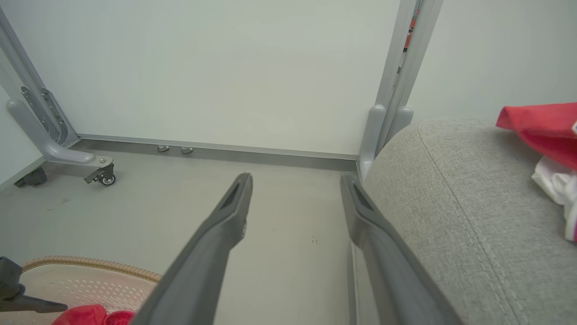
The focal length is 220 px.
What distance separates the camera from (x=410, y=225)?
0.201 m

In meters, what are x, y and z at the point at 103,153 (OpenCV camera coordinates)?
(-0.636, -0.030, 0.740)

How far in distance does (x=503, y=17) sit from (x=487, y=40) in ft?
0.145

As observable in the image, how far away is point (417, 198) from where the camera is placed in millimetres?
210

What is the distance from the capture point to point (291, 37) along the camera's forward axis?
46.6 cm

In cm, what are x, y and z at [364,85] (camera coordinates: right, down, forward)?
(17.7, -17.8, 51.2)

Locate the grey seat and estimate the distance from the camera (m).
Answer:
(451,203), 0.180 m

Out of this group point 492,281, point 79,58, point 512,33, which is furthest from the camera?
point 79,58

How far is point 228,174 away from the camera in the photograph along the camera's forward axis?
66.6 centimetres

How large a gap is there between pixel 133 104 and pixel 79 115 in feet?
0.702

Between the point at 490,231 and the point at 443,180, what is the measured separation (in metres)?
0.059

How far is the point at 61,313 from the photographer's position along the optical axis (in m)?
0.337

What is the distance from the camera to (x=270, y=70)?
1.687 ft

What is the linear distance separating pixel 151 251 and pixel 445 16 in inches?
30.30

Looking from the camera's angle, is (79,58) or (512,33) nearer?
(512,33)

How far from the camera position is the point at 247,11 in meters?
0.447

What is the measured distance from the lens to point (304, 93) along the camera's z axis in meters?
0.540

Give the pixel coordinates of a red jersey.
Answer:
(540,126)

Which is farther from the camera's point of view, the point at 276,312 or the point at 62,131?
the point at 62,131
